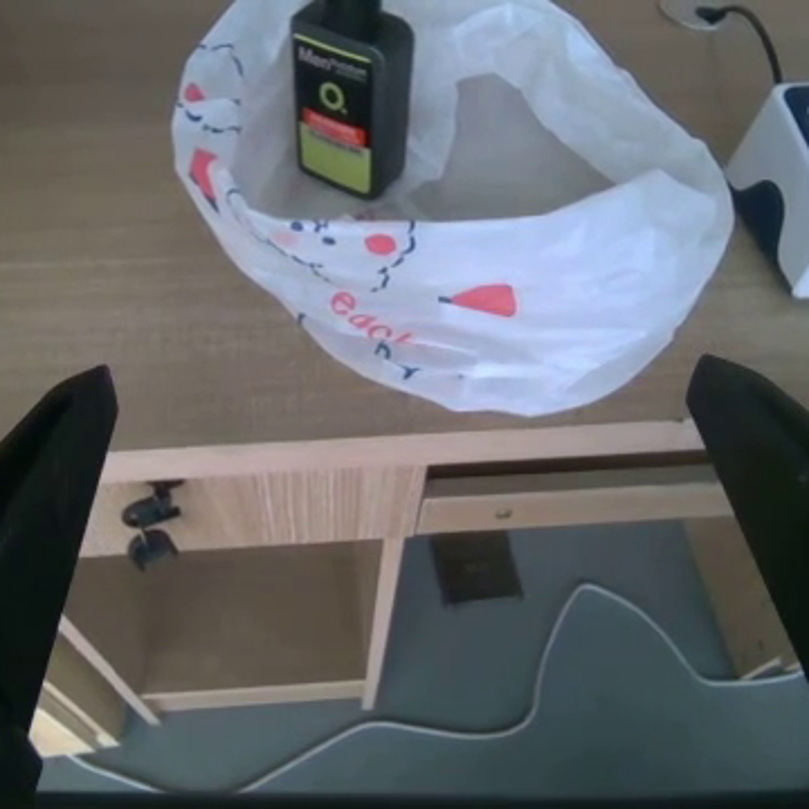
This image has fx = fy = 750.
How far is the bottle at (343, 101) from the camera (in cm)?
43.5
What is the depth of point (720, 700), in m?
1.00
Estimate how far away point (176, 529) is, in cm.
45.5
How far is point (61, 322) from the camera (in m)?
0.40
